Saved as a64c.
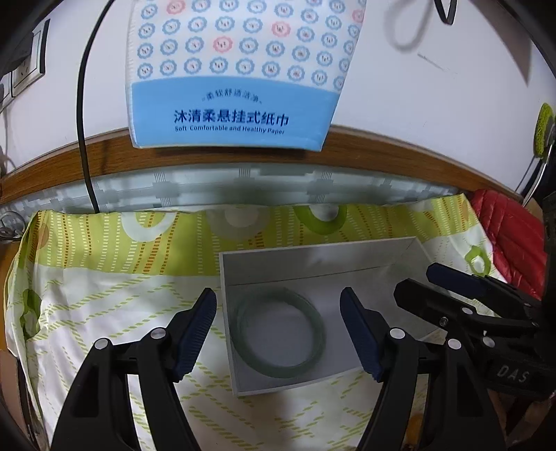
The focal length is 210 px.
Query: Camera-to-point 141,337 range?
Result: 12.7 cm
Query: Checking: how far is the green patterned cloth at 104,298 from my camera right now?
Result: 13.7 cm
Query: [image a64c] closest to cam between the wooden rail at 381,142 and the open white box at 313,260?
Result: the open white box
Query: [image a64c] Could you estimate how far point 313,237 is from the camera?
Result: 21.8 cm
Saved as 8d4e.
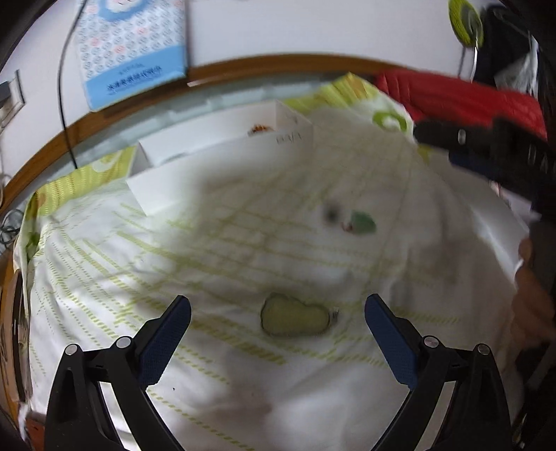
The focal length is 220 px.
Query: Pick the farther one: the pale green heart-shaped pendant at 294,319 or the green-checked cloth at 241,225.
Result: the green-checked cloth
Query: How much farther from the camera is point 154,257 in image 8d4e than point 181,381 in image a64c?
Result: 3.9 cm
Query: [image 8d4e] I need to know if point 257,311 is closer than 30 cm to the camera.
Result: yes
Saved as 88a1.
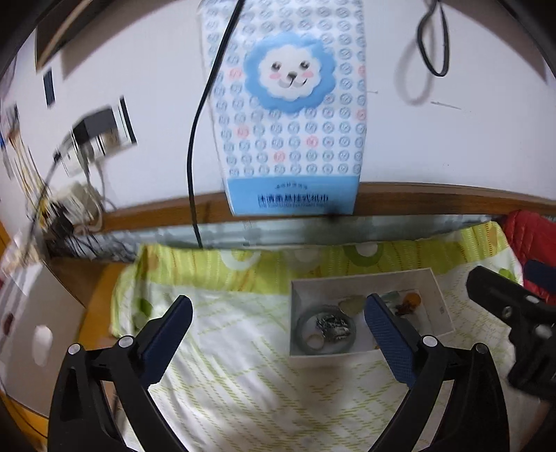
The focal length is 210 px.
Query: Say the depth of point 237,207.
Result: 24.4 cm
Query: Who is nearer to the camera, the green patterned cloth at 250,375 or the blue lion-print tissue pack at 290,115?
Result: the blue lion-print tissue pack
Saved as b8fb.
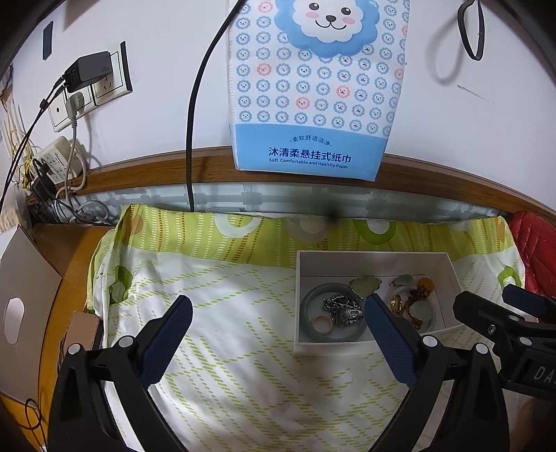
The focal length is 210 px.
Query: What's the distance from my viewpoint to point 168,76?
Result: 19.2 cm
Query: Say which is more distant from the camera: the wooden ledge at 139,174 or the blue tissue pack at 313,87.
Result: the wooden ledge
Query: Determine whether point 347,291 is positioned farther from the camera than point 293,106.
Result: yes
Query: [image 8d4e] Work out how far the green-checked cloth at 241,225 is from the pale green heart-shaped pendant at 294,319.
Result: 8.5 cm
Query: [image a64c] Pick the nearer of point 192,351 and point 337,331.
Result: point 192,351
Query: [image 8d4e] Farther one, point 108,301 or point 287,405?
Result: point 108,301
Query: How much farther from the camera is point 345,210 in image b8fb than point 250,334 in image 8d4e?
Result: 18.5 cm
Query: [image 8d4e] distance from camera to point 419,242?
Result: 15.2 cm
